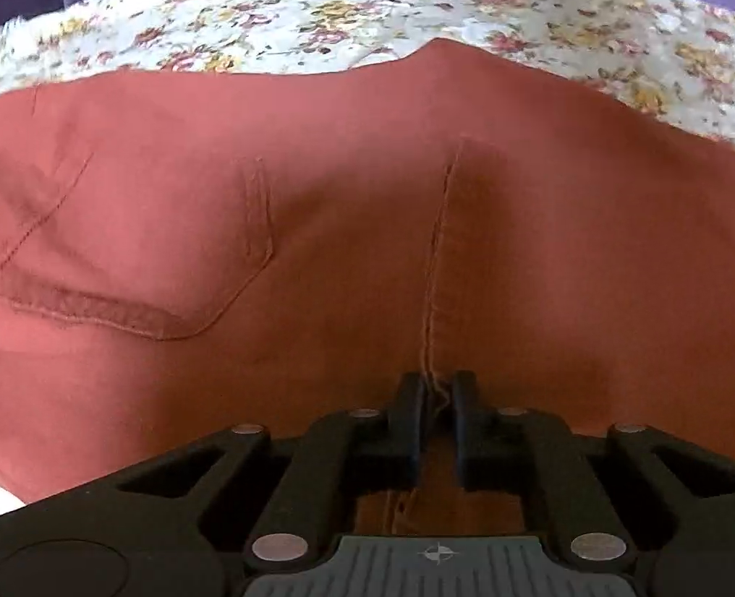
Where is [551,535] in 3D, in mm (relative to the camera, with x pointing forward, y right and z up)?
(64, 23, -32)

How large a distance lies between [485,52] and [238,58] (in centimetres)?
14.9

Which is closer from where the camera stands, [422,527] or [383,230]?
[422,527]

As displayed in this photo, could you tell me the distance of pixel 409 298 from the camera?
0.165 metres

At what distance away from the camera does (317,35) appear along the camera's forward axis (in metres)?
0.309

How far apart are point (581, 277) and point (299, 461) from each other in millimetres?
121

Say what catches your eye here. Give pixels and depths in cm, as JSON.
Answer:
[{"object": "pants", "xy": [516, 253], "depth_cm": 17.3}]

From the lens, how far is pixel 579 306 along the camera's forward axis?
0.530 ft

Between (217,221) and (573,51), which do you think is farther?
(573,51)

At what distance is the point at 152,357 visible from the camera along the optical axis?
6.17 inches

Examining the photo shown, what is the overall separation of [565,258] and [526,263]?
14mm

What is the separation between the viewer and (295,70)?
28.2 cm

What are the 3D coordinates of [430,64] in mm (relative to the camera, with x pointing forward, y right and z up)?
(244, 28, 113)

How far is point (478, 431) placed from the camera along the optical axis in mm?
103

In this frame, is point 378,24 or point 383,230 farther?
point 378,24

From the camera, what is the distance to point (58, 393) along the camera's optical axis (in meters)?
0.147

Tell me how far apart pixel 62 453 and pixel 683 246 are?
22.0 cm

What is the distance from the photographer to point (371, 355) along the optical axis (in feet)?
0.506
